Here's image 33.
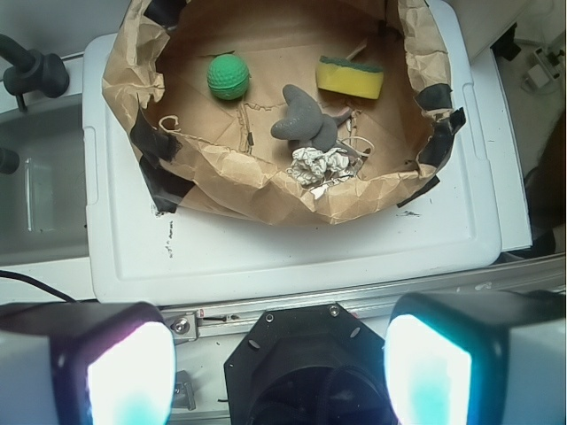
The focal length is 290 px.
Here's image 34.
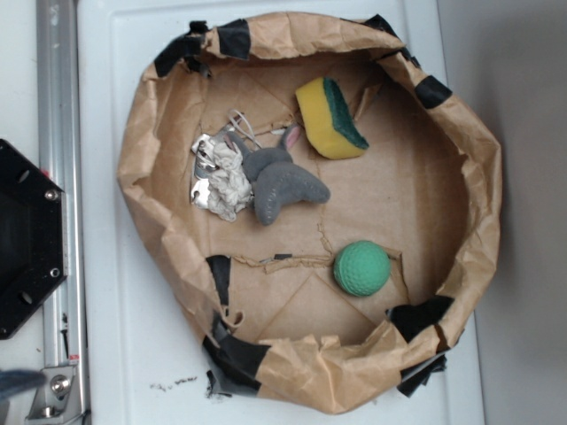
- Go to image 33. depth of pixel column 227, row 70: 29.1 cm
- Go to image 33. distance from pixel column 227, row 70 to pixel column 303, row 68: 8.6 cm
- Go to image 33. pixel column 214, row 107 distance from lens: 31.6 cm
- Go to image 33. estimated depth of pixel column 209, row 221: 31.7 cm
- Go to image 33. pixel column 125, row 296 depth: 31.2 cm
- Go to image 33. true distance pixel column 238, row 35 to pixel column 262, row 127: 11.0 cm
